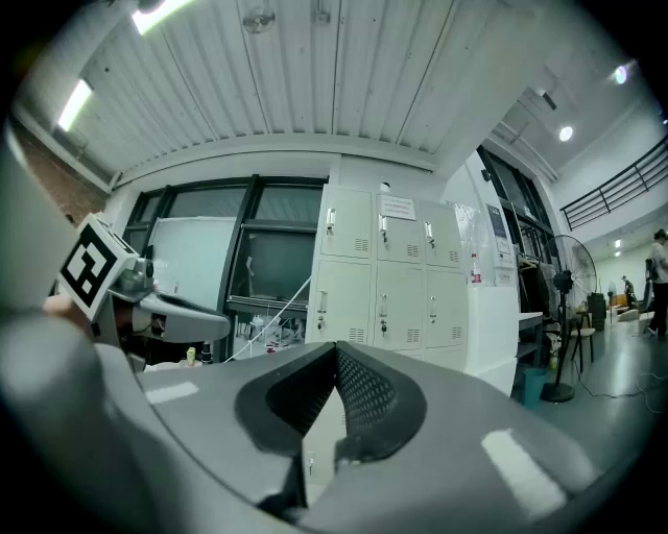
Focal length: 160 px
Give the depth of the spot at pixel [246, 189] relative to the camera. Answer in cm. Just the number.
161.8
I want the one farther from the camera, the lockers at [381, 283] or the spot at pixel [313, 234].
spot at pixel [313, 234]
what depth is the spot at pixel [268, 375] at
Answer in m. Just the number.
0.060
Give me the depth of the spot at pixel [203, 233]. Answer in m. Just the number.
1.572
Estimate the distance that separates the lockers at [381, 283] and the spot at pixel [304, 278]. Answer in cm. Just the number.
93.1
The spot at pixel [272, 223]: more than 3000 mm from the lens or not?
no
